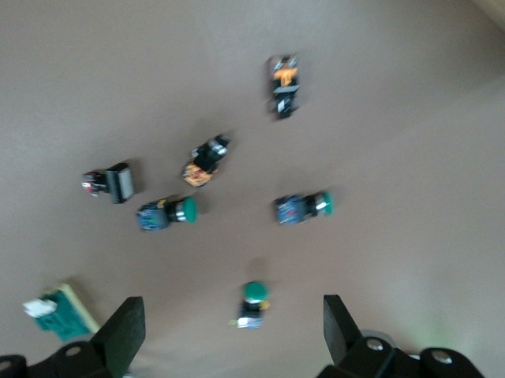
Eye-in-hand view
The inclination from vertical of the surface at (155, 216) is 82°.
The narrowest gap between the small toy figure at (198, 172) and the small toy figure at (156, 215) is 0.022 metres.
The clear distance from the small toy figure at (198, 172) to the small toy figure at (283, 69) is 0.069 metres.
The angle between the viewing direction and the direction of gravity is 22°.
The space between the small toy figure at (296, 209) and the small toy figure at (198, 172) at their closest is 0.097 metres.
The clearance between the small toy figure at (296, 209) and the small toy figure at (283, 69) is 0.113 metres.
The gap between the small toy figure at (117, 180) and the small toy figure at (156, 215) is 0.022 metres.
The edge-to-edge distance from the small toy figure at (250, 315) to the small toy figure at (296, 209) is 0.119 metres.
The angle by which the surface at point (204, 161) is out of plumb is 81°.
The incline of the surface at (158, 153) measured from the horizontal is 0°.
